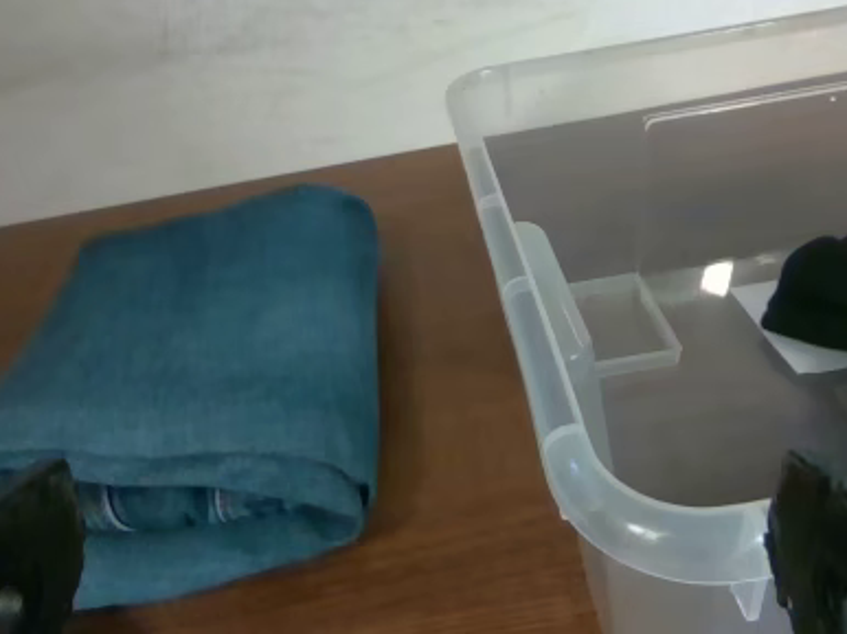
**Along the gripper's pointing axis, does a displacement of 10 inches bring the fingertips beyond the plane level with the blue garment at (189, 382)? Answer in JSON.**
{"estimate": true}

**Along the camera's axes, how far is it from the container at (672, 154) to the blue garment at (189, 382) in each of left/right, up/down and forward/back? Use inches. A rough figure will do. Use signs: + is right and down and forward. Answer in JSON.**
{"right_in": -9, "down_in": 4, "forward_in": -2}

